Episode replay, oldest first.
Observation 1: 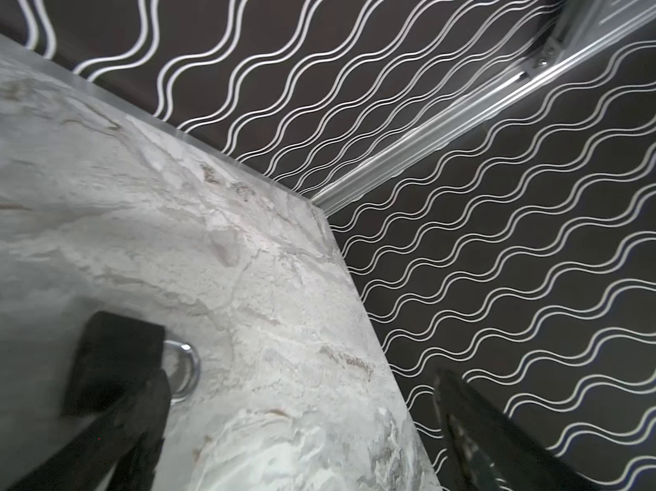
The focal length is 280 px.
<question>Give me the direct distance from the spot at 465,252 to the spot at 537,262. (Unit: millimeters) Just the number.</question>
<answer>87</answer>
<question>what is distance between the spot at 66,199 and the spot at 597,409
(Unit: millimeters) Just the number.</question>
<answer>543</answer>
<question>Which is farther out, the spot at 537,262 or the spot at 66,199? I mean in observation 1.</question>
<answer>spot at 537,262</answer>
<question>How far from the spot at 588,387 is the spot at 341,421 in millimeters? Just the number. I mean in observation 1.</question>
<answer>353</answer>
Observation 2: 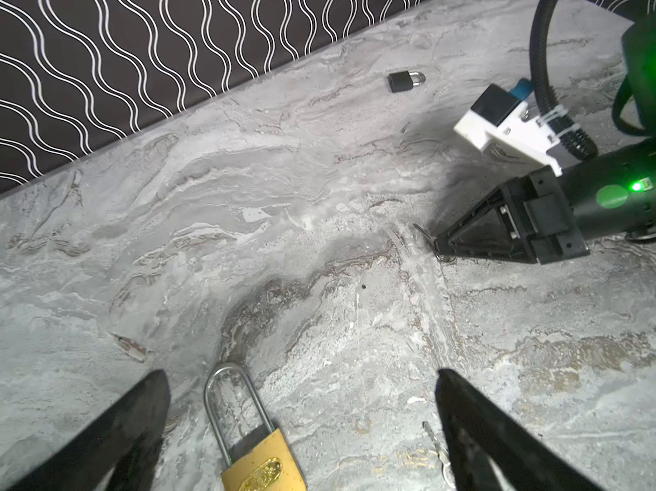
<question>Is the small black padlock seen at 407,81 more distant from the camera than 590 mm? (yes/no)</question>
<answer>no</answer>
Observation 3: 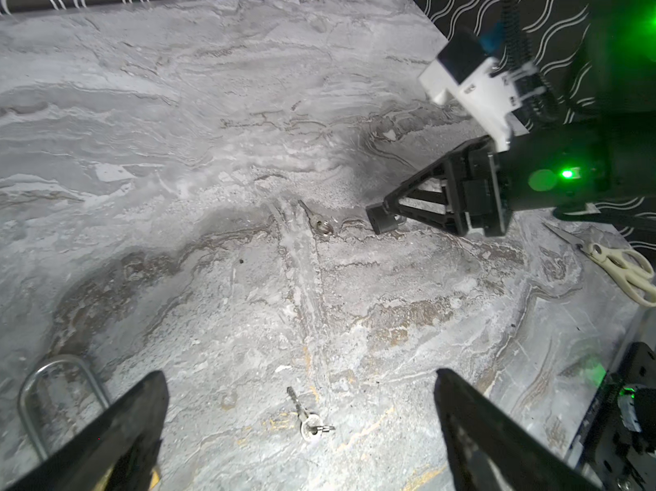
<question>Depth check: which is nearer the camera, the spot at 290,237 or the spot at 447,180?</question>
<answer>spot at 447,180</answer>
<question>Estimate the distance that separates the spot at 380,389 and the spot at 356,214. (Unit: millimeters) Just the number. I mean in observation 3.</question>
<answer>179</answer>
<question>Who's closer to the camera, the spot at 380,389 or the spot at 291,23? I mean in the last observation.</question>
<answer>spot at 380,389</answer>
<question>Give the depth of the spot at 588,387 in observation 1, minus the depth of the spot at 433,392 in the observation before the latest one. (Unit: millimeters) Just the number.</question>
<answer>118</answer>
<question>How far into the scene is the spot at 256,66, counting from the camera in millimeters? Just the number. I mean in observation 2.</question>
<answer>460</answer>
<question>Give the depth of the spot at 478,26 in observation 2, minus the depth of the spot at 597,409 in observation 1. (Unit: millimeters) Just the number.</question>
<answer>92</answer>
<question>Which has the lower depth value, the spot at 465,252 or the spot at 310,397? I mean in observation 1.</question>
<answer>spot at 310,397</answer>
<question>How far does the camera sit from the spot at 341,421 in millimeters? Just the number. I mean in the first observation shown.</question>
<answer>210</answer>
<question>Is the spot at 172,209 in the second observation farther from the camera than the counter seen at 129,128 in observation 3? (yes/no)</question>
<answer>yes</answer>
